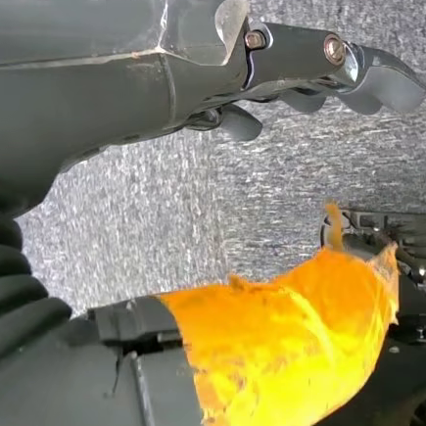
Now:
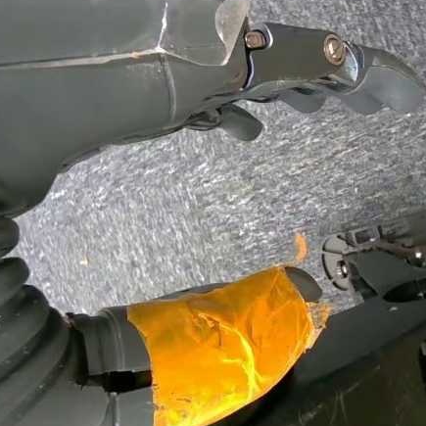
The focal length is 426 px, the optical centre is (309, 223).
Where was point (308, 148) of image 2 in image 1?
[338, 116]
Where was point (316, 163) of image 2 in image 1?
[342, 133]
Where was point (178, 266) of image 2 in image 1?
[177, 194]
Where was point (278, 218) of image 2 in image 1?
[288, 177]
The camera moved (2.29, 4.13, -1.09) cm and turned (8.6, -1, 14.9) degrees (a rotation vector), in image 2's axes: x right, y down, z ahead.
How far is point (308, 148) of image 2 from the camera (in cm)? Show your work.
Match in image 1: (338, 116)
Lens distortion: small
Corrected for the turn = (338, 116) rotated by (-8.6, 1, -14.9) degrees = (325, 177)
Shift in y = 177 - 148 = 29 px
Pixels from centre = 177 - 223 = -46 px
Depth = (focal length * move down - pixels from centre * move ahead) / shift = (426 * 4.13 - (-46) * (-1.09)) / 29 = (1759.38 - 50.14) / 29 = 1709.24 / 29 = 58.9 cm
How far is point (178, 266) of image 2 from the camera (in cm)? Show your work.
Match in image 1: (177, 194)
Lens distortion: small
Corrected for the turn = (177, 194) rotated by (-8.6, 1, -14.9) degrees = (189, 291)
Shift in y = 291 - 266 = 25 px
Pixels from centre = 291 - 223 = 68 px
Depth = (focal length * move down - pixels from centre * move ahead) / shift = (426 * 4.13 - 68 * (-1.09)) / 25 = (1759.38 - (-74.12)) / 25 = 1833.5 / 25 = 73.3 cm
